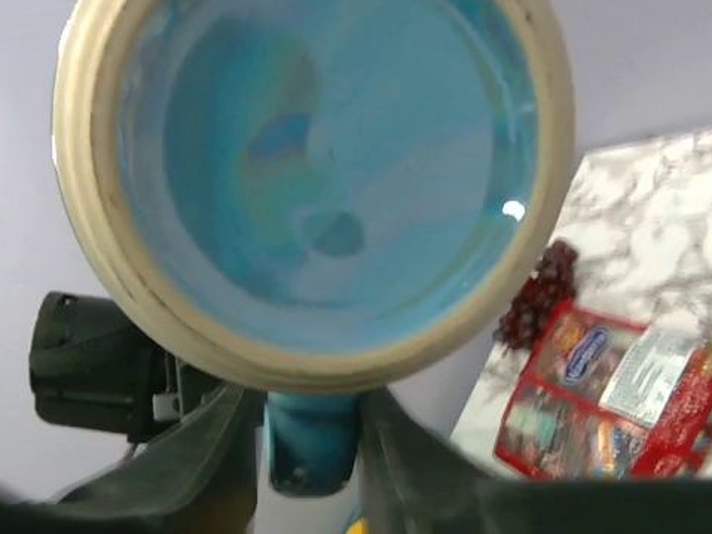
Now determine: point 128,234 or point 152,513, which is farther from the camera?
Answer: Point 128,234 is farther.
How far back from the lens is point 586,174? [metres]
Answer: Looks like 0.868 m.
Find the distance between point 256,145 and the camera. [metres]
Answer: Close to 0.099 m.
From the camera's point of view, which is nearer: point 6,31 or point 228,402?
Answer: Point 228,402 is nearer the lens.
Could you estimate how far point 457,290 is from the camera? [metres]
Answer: That's 0.105 m.
